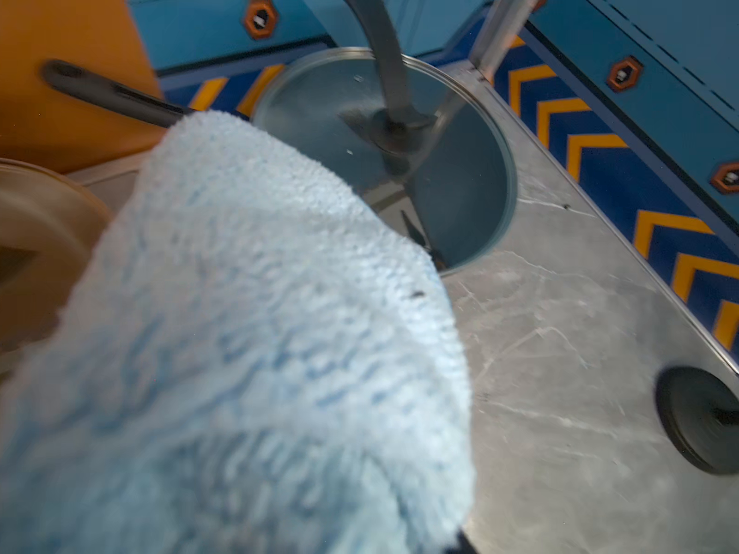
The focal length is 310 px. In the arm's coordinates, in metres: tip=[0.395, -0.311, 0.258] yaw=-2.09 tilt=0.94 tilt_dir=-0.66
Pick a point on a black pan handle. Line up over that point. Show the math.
Black pan handle: pixel (71, 79)
Spot straight below the gripper: (303, 439)
Offset right in the picture ≈ -0.232 m
Offset up in the picture ≈ 0.275 m
Picture right, in the arm's axes = (cos(yaw), sin(yaw)) = (cos(-2.09), sin(-2.09)) = (-0.496, -0.868)
Picture up, in the arm's axes = (-sin(yaw), cos(yaw)) = (0.868, -0.496)
Move = offset right × picture right + offset up × picture up = -0.232 × (-0.496, -0.868) + 0.275 × (0.868, -0.496) = (0.354, 0.065) m
Target = tip + move = (0.395, -0.311) + (0.354, 0.065) = (0.749, -0.246) m
Length of the move = √(0.354² + 0.065²) = 0.360 m
Lined up to begin with (within 0.02 m)? 0.360 ≥ 0.02, so no
